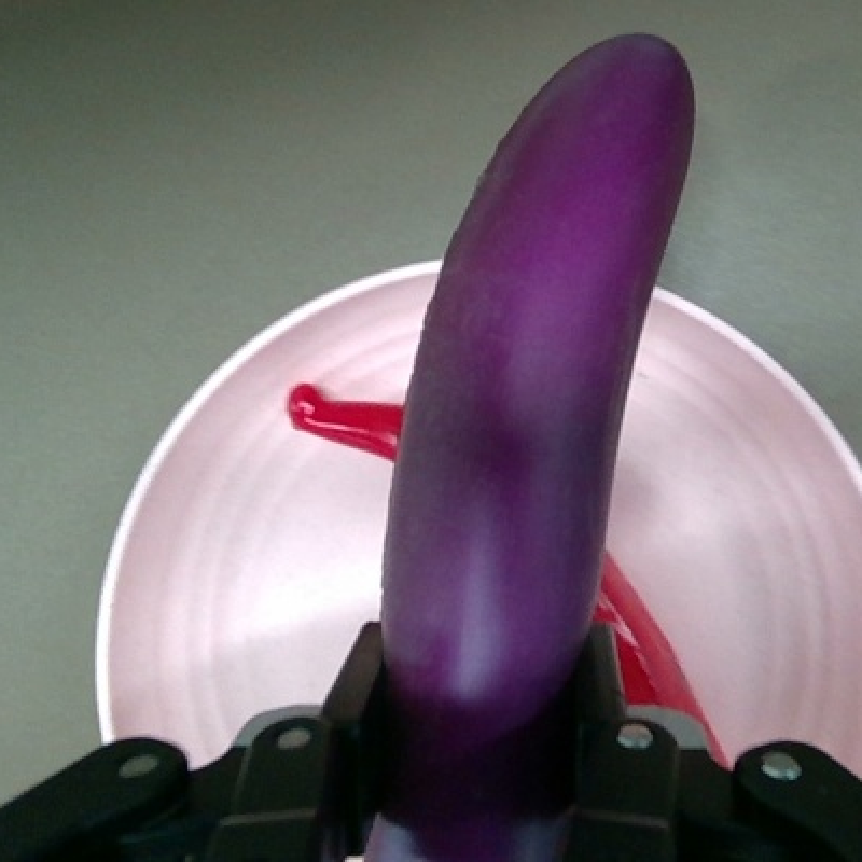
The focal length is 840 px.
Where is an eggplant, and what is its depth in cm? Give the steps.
Pixel: (557, 248)
Opposite edges: (401, 427), (613, 467)
Apparent span = √((613 - 401)² + (467 - 427)²) = 216 px
Physical span ≈ 3.6 cm
Depth = focal length · physical span / apparent span = 840 · 3.6 / 216 = 14.0 cm
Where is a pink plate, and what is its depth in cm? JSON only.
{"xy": [753, 539], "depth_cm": 21.5}
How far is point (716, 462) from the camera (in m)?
0.217
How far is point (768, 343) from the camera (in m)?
0.226
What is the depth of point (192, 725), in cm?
21.5
